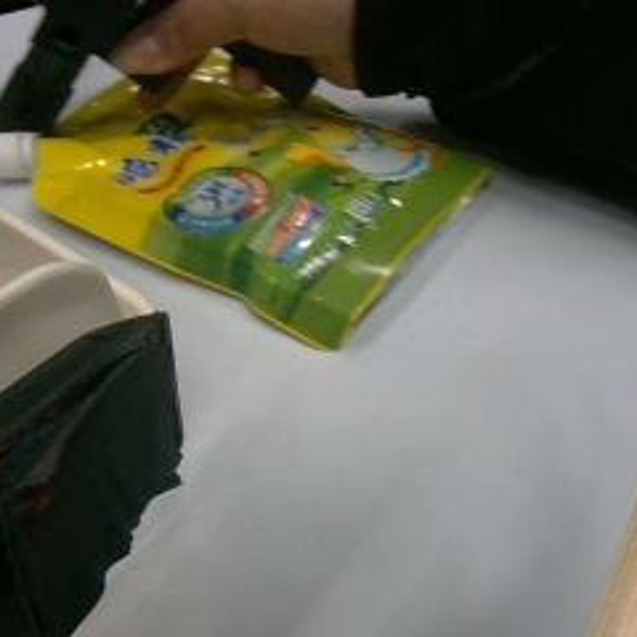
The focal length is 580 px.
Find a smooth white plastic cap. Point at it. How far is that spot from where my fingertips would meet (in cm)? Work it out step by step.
Where the fingertips would meet: pixel (456, 352), depth: about 11.2 cm
Smooth white plastic cap: pixel (6, 147), depth: about 25.5 cm
Forward = object depth - fingertip depth = 25.5 - 11.2 = 14.3 cm
Right of the fingertips: about -18.7 cm
Down from the fingertips: about -8.3 cm
Distance = sqrt(forward^2 + right^2 + down^2) = sqrt(14.3^2 + (-18.7)^2 + (-8.3)^2) = 25.0 cm
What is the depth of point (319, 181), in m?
0.242
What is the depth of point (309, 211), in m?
0.229
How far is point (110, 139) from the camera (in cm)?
26.3
